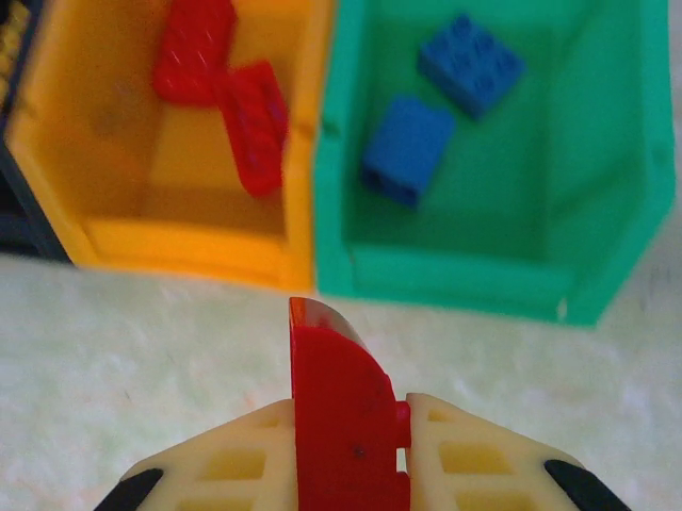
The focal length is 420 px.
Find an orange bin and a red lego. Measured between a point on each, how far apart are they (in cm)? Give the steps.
Orange bin: pixel (129, 170), depth ≈ 21.7 cm
Red lego: pixel (199, 26), depth ≈ 22.8 cm
Difference in the image plane ≈ 8.9 cm
Depth difference = 22.8 - 21.7 = 1.1 cm
Distance = sqrt(difference in the image plane^2 + depth difference^2) = sqrt(8.9^2 + 1.1^2) = 9.0 cm
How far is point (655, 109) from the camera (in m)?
0.141
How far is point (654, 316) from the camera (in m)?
0.201
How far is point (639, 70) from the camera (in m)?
0.145
